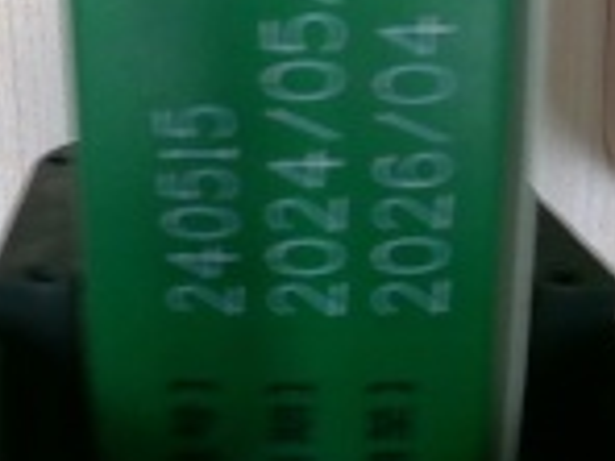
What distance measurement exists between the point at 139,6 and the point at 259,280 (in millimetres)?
22

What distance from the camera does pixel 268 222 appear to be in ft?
0.212

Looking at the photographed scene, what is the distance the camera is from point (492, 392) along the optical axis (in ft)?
0.235

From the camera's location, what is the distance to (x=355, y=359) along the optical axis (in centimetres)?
6.9

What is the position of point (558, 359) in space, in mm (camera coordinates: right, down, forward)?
(21, 11, 84)

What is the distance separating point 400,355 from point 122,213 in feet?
0.076

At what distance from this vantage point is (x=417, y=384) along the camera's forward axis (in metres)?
0.070

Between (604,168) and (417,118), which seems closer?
(417,118)

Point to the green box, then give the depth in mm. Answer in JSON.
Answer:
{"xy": [301, 172], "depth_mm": 63}

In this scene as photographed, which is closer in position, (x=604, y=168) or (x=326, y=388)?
(x=326, y=388)

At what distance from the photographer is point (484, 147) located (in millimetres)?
64

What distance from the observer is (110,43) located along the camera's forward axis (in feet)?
0.193

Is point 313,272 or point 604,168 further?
point 604,168

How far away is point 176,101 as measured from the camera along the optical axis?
0.199ft

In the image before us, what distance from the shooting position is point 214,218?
0.211 ft

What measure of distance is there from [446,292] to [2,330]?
0.038 meters

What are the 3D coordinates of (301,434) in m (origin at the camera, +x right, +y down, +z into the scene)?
(-0.001, 0.015, 0.071)
